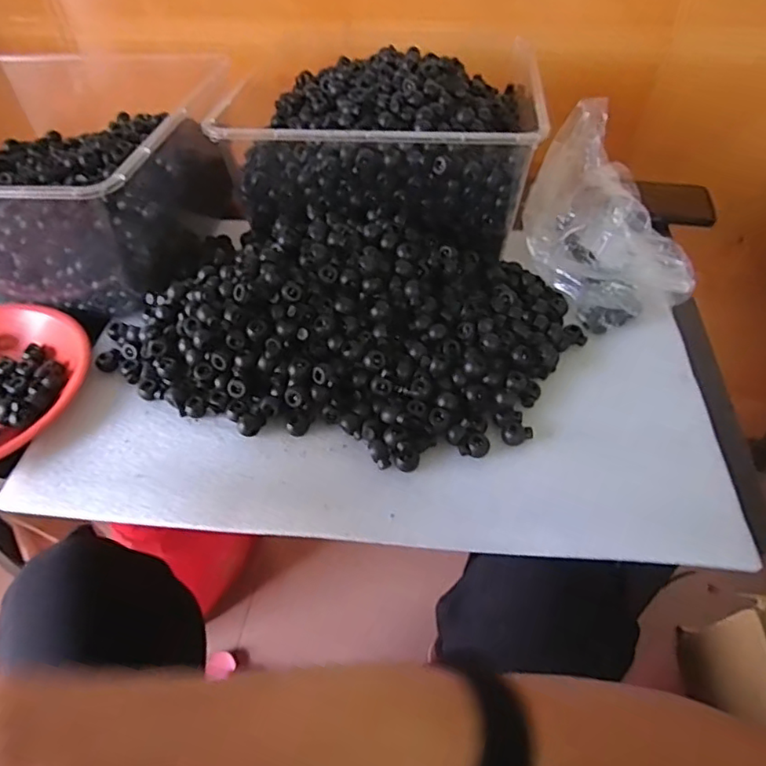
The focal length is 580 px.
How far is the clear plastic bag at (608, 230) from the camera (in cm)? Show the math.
Edge pixels: (575, 106), (677, 305)
True size ≈ 21.2 cm
Size in pixels = √((677 − 575)² + (305 − 106)²) = 224 px
Depth = focal length × true size ÷ size in pixels = 580 × 21.2 ÷ 224 = 54.9 cm
